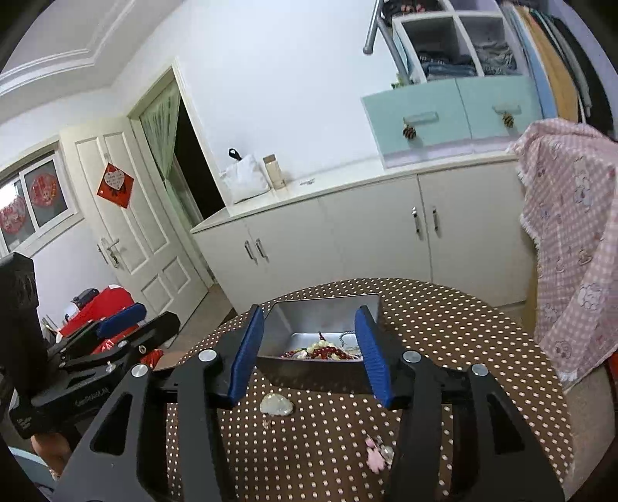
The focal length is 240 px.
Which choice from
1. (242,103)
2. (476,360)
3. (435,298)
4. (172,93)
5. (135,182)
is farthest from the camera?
(135,182)

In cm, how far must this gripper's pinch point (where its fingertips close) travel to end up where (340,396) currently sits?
16.0

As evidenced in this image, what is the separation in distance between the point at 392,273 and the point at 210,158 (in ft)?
4.503

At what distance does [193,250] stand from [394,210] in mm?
2030

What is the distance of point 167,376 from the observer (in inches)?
2.67

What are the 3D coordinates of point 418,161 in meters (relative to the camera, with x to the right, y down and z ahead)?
(0.409, -0.334, 0.774)

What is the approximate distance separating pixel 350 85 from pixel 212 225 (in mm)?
1005

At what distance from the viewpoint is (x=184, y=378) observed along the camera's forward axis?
0.064 meters

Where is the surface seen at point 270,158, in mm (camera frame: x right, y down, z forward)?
(-199, -510, 1218)

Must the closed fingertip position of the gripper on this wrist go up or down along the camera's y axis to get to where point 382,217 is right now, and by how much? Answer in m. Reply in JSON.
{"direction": "up", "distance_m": 0.162}

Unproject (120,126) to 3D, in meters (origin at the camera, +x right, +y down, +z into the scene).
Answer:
(-1.709, -1.152, 1.446)

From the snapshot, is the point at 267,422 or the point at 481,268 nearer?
the point at 267,422

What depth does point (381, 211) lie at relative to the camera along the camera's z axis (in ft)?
2.699

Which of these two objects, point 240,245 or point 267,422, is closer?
point 267,422

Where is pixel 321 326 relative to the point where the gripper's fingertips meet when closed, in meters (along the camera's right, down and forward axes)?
(0.017, 0.063, 0.185)

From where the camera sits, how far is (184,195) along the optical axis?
223.1 centimetres

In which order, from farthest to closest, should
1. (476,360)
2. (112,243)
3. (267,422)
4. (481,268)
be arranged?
(112,243) → (481,268) → (267,422) → (476,360)

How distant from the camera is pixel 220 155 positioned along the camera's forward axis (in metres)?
1.441

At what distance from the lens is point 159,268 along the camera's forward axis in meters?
1.766

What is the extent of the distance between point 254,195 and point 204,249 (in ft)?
1.413

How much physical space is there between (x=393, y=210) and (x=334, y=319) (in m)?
0.617

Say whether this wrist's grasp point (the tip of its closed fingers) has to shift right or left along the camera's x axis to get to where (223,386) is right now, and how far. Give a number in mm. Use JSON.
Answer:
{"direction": "left", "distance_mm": 29}

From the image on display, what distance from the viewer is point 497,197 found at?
62.7 centimetres

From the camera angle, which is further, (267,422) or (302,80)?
(302,80)

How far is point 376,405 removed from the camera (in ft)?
0.661

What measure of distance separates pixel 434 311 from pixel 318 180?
910 mm

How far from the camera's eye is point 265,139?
1282mm
